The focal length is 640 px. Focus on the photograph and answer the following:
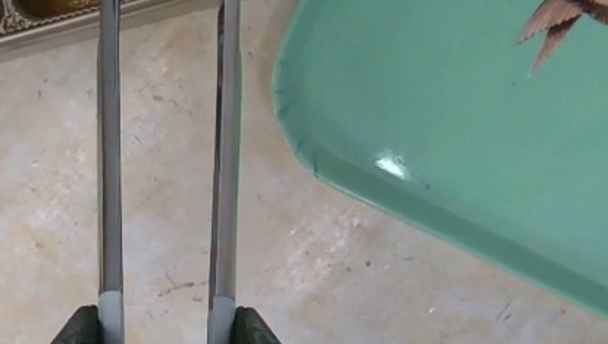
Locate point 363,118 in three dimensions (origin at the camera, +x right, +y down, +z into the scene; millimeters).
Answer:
(23, -22, 277)

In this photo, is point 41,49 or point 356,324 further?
point 356,324

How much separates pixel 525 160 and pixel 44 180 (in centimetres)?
20.7

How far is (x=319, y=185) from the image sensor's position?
0.28m

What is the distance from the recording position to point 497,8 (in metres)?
0.28

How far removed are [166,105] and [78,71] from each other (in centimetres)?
4.0

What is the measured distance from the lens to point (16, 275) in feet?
0.90

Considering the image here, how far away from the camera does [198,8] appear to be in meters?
0.26

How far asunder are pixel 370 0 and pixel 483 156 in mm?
80

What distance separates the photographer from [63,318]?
0.918 ft

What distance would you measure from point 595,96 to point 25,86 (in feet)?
0.78

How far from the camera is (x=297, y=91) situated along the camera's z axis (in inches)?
10.61

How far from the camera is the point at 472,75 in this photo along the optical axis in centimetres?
27.9

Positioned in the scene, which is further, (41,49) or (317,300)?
(317,300)

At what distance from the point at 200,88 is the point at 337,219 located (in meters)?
0.08

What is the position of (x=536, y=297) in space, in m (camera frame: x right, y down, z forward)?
(0.103, 0.057, 0.304)

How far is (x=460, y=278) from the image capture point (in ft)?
0.98

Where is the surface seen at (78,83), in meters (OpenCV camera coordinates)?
(-0.096, -0.038, 0.264)

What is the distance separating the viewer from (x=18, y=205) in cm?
26.9

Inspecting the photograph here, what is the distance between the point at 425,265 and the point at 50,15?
0.19 meters

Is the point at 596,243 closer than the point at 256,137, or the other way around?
the point at 256,137
